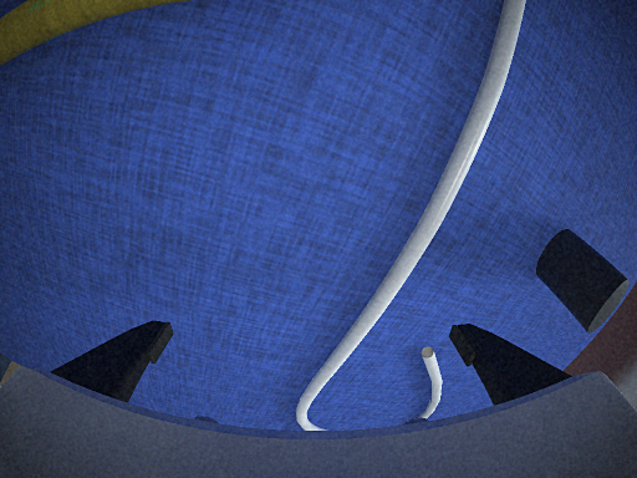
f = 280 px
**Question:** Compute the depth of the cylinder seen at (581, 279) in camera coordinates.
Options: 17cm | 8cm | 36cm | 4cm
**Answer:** 8cm

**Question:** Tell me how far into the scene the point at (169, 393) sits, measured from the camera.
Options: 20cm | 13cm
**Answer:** 13cm

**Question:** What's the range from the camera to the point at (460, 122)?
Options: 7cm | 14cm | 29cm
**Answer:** 7cm

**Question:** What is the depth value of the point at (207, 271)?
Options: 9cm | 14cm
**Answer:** 9cm

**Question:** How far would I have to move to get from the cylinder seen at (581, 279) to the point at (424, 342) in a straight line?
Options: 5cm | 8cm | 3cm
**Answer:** 8cm

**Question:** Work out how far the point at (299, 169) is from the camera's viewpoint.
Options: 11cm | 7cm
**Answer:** 7cm

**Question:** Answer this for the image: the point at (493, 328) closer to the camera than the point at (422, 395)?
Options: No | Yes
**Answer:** Yes

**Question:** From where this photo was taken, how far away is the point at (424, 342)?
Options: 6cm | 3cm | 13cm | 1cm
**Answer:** 13cm

